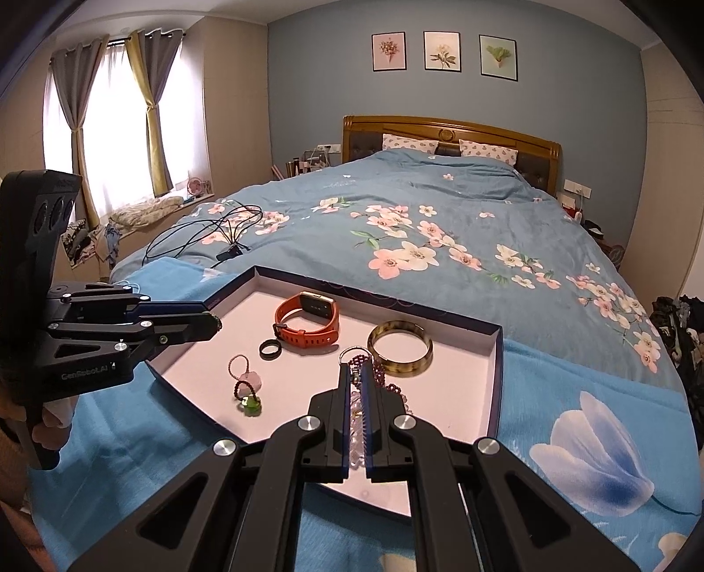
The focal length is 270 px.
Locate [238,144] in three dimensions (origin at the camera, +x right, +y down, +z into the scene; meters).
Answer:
(-1.118, -1.562, 2.125)

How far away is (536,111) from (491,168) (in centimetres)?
76.2

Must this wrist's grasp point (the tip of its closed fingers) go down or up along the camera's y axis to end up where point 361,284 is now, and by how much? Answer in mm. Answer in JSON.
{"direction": "up", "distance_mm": 72}

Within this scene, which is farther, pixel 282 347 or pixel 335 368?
pixel 282 347

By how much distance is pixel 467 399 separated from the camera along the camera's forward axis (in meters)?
0.20

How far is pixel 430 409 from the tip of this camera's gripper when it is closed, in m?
0.10

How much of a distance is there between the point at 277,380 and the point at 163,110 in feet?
9.04

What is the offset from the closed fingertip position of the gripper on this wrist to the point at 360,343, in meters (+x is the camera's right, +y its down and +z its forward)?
(0.006, 0.001, 0.131)

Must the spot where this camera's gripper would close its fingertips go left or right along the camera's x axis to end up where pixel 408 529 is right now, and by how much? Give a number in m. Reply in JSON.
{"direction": "right", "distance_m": 0.034}

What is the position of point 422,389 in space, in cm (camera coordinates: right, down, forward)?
(5.8, 7.1, 21.5)

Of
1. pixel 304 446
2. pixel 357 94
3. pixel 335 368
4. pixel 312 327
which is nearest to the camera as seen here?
pixel 304 446

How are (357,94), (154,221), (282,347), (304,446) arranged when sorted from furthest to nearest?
(357,94)
(154,221)
(282,347)
(304,446)

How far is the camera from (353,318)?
28.9 centimetres

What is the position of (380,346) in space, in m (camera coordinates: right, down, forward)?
(0.026, 0.040, 0.257)

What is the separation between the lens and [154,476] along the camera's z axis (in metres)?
0.14

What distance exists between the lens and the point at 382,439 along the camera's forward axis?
75mm

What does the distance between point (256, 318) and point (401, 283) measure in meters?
0.27

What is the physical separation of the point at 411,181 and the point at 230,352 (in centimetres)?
113.2

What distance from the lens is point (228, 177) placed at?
218.9 centimetres

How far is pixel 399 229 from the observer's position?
2.062 feet

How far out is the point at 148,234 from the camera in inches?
63.88

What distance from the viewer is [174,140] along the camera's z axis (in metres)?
1.75

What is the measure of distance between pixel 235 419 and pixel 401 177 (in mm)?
1246

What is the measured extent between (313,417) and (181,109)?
2.91m

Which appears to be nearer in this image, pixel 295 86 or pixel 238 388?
pixel 238 388

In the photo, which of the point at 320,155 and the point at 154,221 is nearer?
the point at 154,221

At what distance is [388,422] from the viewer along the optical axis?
83 mm
